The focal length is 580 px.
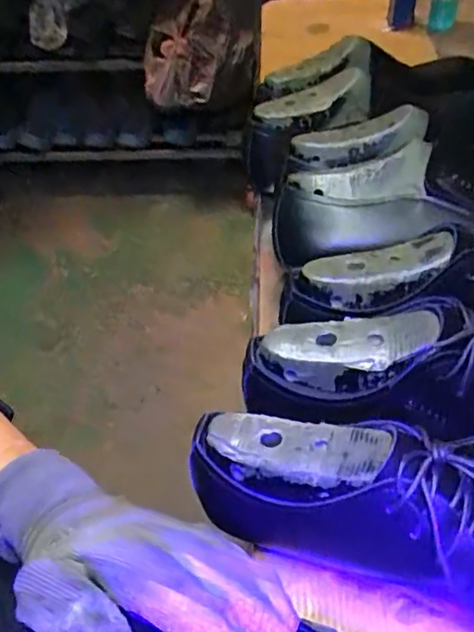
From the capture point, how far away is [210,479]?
1.017 feet

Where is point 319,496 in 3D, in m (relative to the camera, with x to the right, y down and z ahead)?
(0.041, 0.089, 0.279)

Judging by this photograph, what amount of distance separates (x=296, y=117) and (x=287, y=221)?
0.121m

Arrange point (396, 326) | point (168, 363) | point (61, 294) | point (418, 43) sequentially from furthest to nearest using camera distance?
point (61, 294) > point (168, 363) > point (418, 43) > point (396, 326)

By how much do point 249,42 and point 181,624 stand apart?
1.426 metres

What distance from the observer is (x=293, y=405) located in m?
0.352

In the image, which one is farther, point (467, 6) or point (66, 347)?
point (66, 347)

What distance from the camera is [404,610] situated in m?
0.306

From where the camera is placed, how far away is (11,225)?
1.650 metres

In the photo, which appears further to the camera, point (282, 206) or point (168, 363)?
point (168, 363)

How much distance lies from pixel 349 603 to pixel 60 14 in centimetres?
154.6

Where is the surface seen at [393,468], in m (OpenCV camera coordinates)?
(0.071, 0.069, 0.260)

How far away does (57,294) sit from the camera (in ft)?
5.192

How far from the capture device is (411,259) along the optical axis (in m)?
0.388

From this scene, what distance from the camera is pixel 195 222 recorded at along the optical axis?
190.1 cm

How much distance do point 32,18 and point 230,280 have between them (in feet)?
2.742

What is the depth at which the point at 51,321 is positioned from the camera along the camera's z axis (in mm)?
1543

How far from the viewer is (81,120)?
164.2 cm

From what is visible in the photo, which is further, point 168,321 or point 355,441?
point 168,321

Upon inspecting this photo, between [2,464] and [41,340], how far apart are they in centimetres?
129.4

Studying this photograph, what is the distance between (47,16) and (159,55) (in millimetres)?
285

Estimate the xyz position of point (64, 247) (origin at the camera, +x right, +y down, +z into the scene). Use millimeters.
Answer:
(-492, -192, 1654)

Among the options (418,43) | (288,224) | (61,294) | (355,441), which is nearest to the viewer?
(355,441)
